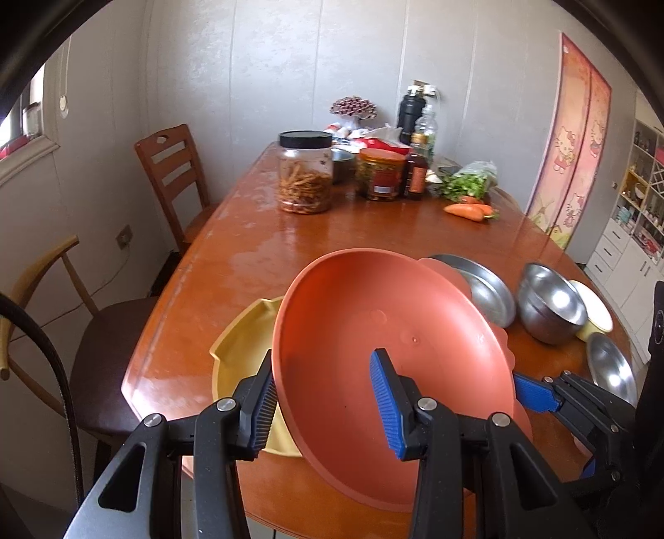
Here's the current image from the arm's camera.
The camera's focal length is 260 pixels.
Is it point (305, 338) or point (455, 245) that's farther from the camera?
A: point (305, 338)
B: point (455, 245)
B
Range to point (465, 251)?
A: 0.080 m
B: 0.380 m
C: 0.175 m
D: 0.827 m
B
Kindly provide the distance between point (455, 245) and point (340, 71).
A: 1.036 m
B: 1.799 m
A
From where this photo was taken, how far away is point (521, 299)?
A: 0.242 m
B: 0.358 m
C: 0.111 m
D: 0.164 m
A
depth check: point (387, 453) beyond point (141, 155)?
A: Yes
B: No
B
